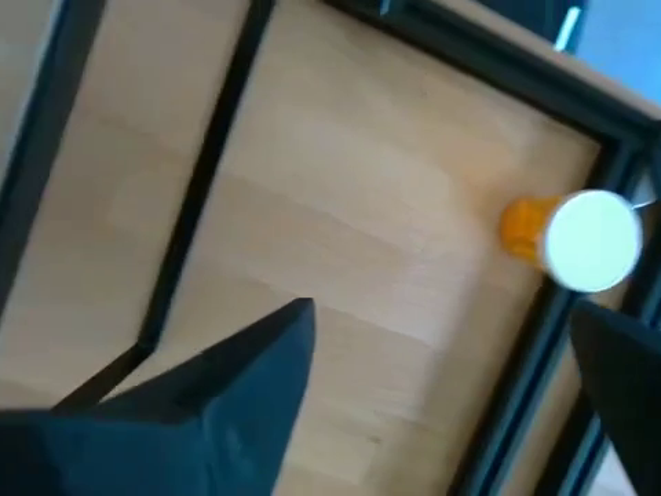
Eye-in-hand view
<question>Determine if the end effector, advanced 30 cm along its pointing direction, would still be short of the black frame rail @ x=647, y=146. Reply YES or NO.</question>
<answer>NO</answer>
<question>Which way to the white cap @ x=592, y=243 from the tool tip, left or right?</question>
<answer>It's right for the white cap @ x=592, y=243.</answer>
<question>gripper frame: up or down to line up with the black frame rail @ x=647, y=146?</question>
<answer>It's up.</answer>
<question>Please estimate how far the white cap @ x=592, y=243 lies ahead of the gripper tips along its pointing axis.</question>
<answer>That'd be 0.087 m.</answer>
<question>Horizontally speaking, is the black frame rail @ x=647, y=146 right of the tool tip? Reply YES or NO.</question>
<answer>YES</answer>
